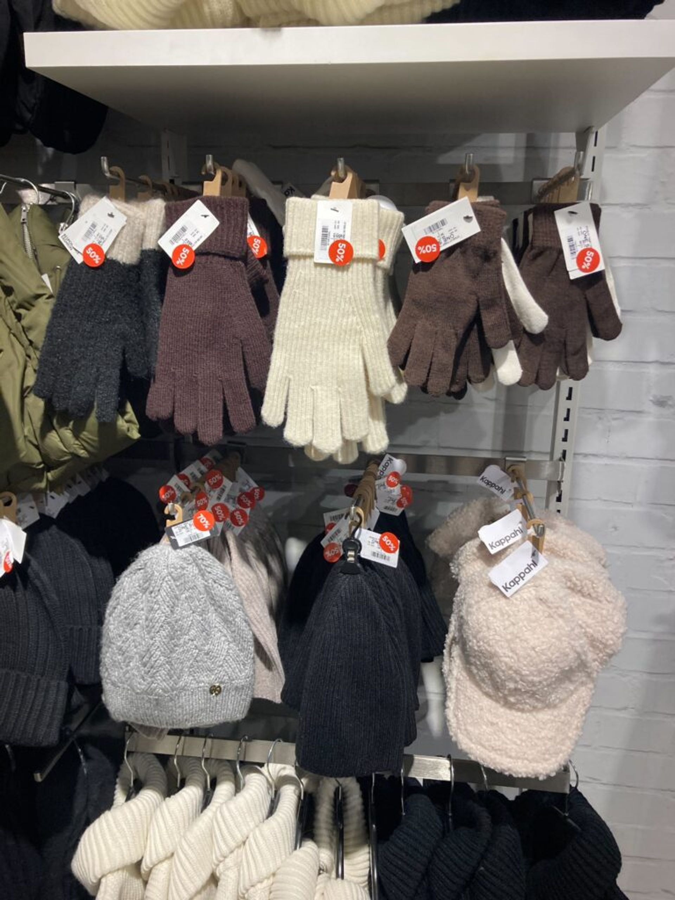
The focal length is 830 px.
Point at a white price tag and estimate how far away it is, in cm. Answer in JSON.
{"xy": [579, 240], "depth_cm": 80.4}
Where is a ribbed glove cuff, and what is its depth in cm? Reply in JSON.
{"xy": [308, 227], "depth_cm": 78.3}
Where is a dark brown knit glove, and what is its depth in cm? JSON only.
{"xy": [210, 332], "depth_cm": 79.7}
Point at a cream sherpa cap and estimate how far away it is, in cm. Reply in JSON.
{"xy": [527, 657], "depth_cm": 83.1}
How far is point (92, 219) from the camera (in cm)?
81.7
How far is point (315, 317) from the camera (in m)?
0.791
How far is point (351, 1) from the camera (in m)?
0.745
